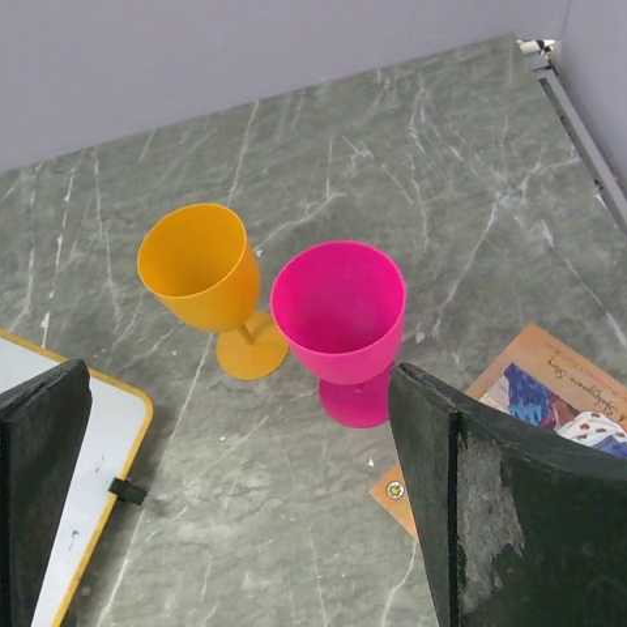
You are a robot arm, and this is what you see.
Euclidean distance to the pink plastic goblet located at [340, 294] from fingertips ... 232 mm
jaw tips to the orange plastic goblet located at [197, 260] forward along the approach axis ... 220 mm
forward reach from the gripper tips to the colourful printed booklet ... 135 mm
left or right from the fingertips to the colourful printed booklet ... Right
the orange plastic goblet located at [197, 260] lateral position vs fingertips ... 47 mm to the left
